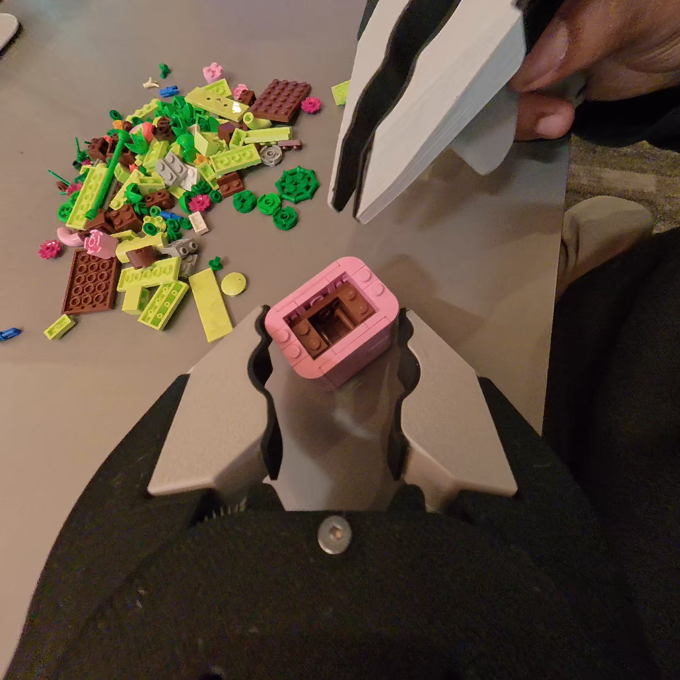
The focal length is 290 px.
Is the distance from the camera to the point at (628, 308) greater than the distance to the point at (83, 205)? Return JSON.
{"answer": false}

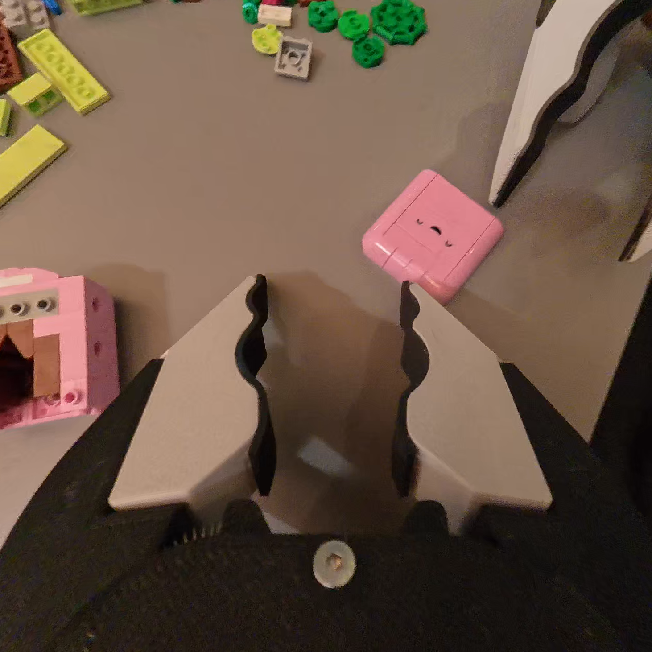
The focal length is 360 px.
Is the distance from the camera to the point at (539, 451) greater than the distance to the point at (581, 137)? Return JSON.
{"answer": false}

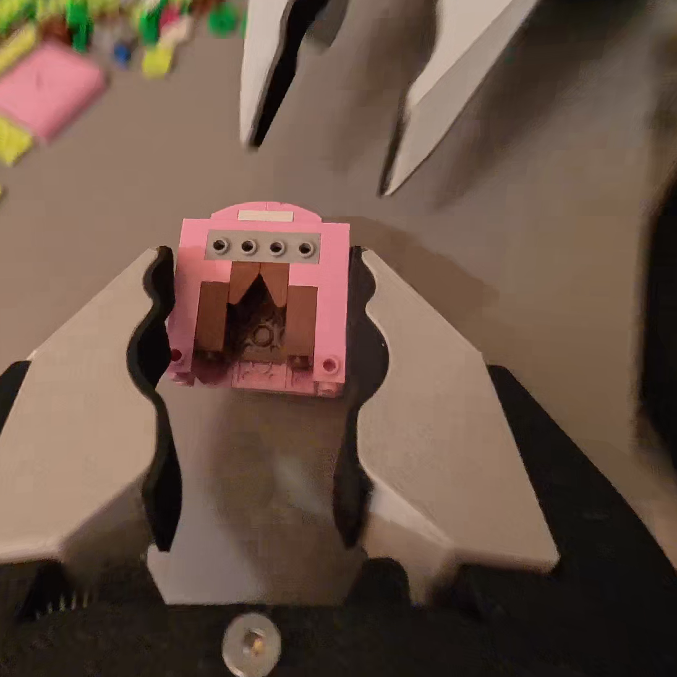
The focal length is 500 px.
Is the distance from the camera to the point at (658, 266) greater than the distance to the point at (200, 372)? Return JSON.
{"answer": true}

